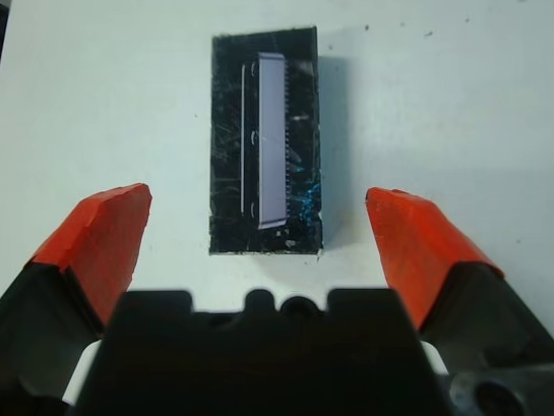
> What depth does the camera see the pale bluish strip seen at 273,137 at, in cm?
16 centimeters.
> In this picture, how far from the camera is pixel 140,46, in cm?
28 centimeters.
> Tell me which of pixel 97,226 and pixel 203,60 sits nearer to the lens.
Pixel 97,226.
> Could you estimate how far pixel 327,186 is from the camera, in cm?
17 centimeters.
> Which of these two is further from the camera: pixel 362,18, pixel 96,47?
Pixel 96,47.
> Work out how far pixel 7,372 is from the camera's viewpoint. Use cm.
6 centimeters.
